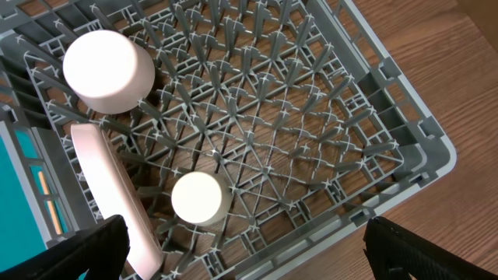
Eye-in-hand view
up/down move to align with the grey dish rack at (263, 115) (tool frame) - down by 6.7 cm
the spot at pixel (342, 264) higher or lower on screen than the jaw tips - lower
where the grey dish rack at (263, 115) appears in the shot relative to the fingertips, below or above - above
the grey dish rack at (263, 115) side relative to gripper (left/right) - right
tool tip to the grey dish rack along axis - 32.3 cm
